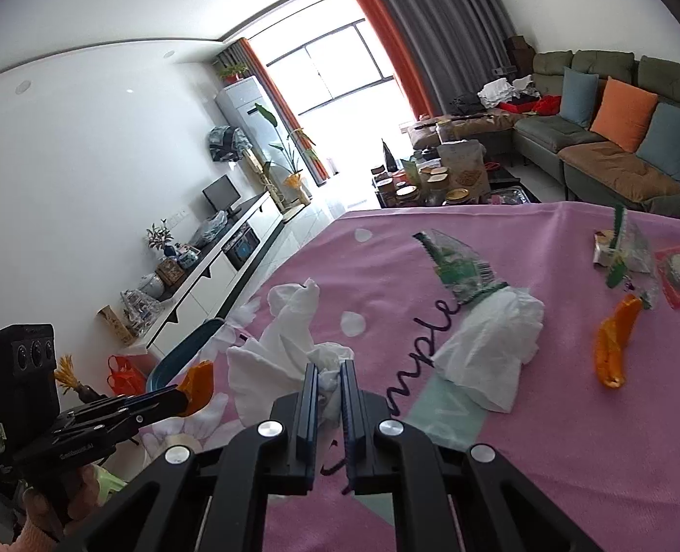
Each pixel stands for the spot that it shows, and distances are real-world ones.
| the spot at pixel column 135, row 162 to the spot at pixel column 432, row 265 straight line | 250 cm |
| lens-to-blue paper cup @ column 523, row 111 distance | not visible |
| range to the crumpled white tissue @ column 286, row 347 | 14 cm |
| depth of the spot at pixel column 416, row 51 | 257 cm |
